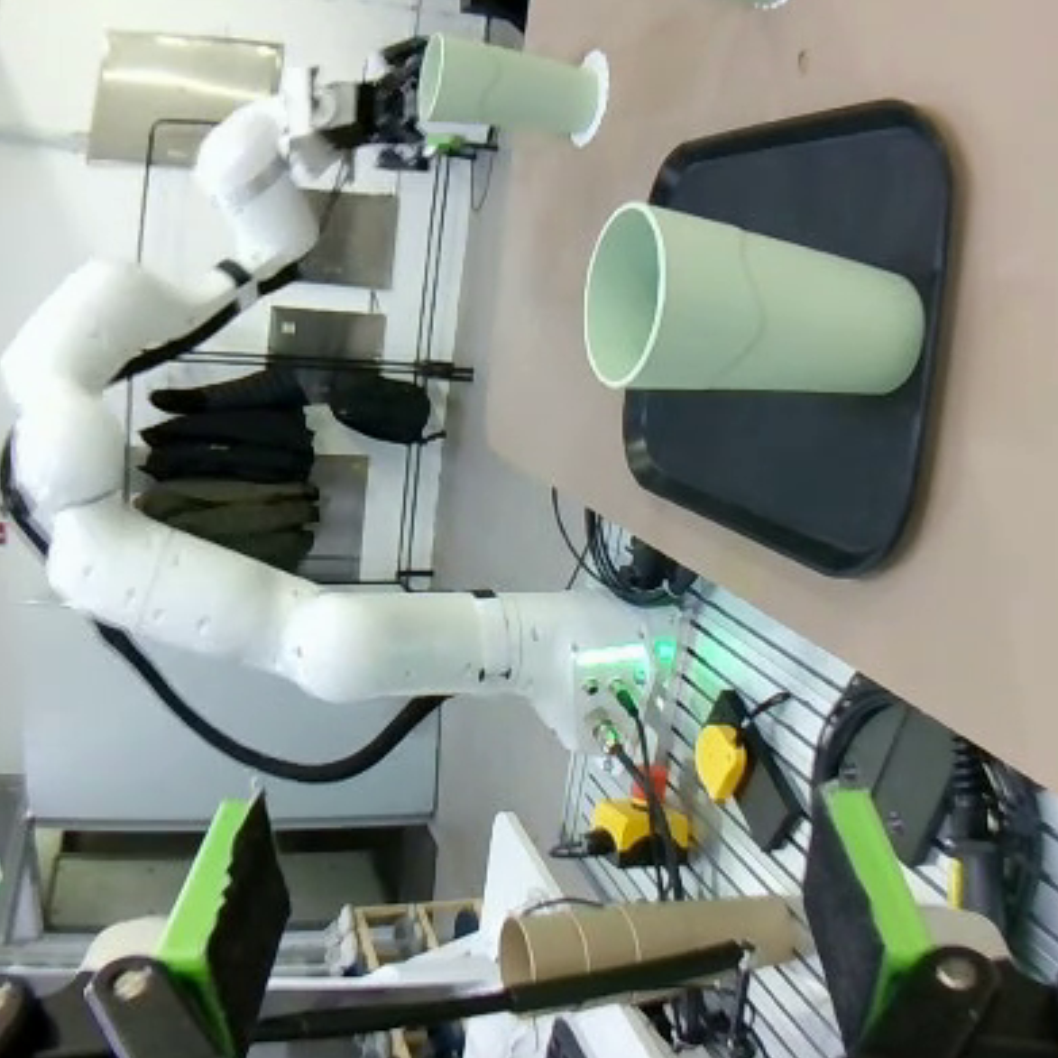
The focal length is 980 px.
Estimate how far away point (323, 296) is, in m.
4.237
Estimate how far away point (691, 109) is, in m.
0.699
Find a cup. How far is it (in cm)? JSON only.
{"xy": [696, 307], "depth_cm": 41.5}
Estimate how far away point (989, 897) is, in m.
0.537
